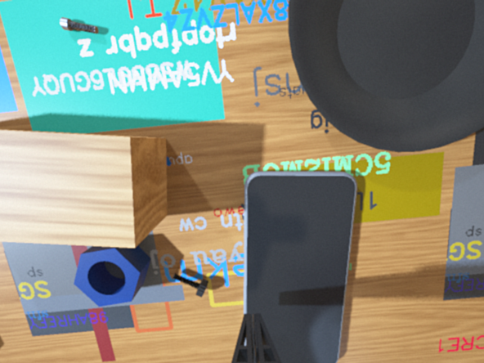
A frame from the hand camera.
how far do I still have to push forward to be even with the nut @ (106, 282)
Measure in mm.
21 mm
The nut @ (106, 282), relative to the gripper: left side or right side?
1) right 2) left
2)
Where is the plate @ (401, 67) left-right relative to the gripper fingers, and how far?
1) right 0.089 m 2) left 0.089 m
1)
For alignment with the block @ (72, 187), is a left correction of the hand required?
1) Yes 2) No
1)
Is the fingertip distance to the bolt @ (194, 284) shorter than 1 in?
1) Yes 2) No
2)
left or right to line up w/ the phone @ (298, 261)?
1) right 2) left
1)
